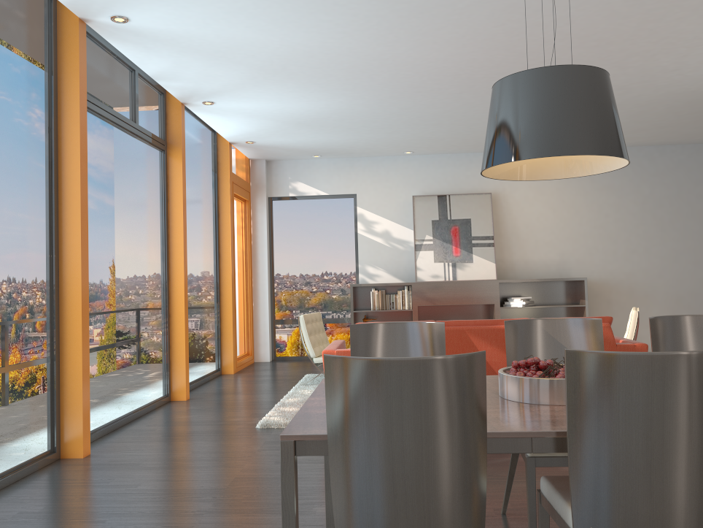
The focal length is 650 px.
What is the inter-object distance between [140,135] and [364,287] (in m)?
4.64

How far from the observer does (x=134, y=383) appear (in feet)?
19.6

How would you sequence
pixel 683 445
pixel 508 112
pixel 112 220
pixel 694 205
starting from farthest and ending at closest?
pixel 694 205 > pixel 112 220 > pixel 508 112 > pixel 683 445

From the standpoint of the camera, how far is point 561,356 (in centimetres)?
325

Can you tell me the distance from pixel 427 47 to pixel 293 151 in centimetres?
440

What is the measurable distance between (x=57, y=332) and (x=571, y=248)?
762 centimetres

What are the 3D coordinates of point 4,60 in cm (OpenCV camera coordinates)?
(-219, -128, 410)

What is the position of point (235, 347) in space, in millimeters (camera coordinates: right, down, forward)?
(-1590, 1136, 8873)

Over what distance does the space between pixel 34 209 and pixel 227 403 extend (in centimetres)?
293

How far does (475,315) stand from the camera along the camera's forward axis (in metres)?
9.29

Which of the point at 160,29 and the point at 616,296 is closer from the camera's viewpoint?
the point at 160,29

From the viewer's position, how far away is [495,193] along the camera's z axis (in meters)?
9.98

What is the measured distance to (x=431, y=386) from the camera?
1768 millimetres

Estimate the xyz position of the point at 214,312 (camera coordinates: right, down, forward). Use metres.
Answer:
(-1.82, 0.65, 8.62)

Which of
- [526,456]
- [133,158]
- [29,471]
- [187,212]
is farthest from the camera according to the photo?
[187,212]

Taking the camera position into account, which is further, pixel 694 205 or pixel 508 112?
pixel 694 205

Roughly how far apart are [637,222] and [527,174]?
7.85m

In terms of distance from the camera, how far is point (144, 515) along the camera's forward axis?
3.38 metres

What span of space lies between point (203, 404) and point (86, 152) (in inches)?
114

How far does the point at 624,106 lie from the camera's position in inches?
295

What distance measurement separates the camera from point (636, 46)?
18.2 feet

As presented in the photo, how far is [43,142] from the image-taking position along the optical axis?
4.53 m
